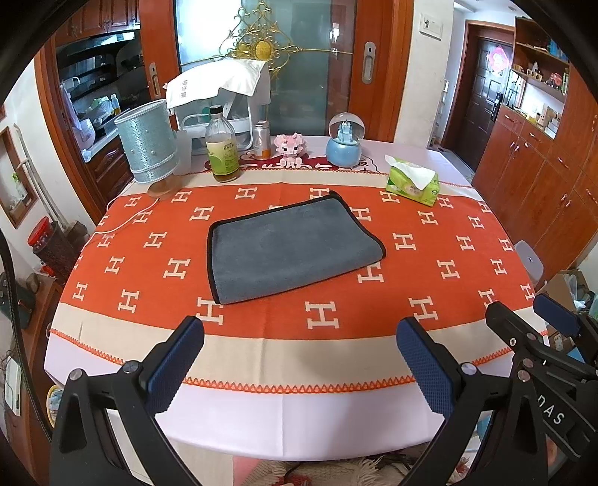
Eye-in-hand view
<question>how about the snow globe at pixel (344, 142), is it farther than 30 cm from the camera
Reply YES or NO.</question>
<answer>YES.</answer>
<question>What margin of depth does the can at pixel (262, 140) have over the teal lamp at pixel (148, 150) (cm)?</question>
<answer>Roughly 19.0 cm.</answer>
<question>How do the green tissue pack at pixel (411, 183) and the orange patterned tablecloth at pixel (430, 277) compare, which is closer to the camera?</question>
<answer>The orange patterned tablecloth.</answer>
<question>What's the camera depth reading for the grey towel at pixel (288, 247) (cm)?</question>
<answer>Roughly 40.2 cm.</answer>
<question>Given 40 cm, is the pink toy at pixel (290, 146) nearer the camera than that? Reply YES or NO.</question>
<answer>NO.</answer>
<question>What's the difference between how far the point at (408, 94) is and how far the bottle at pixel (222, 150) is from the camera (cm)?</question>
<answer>Roughly 12.3 cm.</answer>
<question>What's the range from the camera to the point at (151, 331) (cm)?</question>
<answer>Roughly 30.4 cm.</answer>
